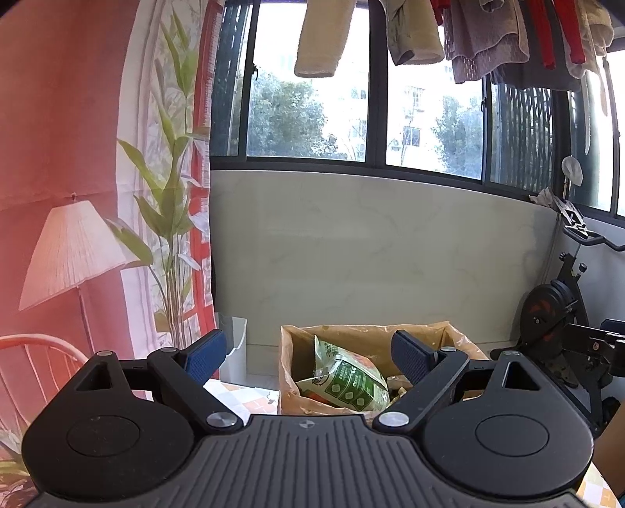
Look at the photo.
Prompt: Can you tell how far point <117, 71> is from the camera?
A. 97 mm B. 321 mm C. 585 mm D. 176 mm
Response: B.

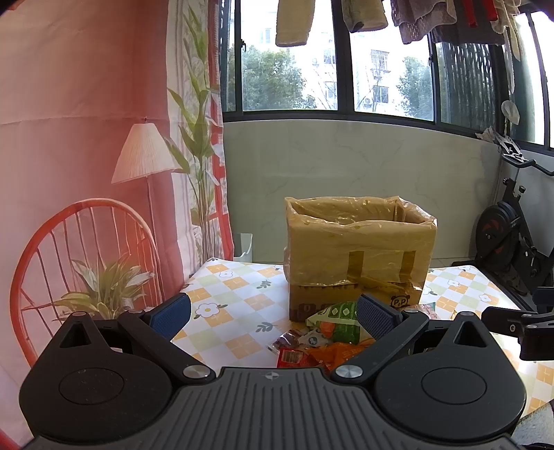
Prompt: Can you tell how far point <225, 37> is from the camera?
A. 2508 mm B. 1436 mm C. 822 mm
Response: B.

